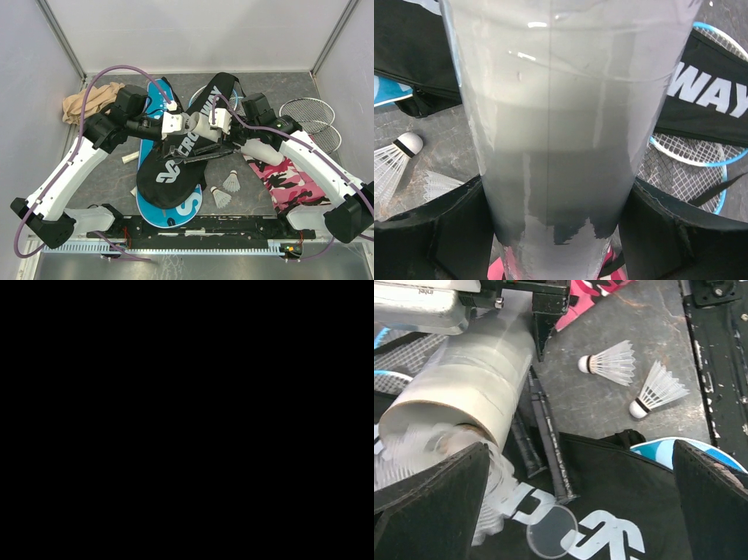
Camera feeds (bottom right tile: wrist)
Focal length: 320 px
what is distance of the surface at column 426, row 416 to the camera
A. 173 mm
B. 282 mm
A
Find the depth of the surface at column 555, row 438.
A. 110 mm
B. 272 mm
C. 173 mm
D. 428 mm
D
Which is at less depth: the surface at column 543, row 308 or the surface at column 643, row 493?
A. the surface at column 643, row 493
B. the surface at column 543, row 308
B
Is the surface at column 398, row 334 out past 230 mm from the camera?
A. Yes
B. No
A
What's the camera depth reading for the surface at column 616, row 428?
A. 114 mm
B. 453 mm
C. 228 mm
B
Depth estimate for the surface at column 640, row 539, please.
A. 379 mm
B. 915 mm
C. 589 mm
A
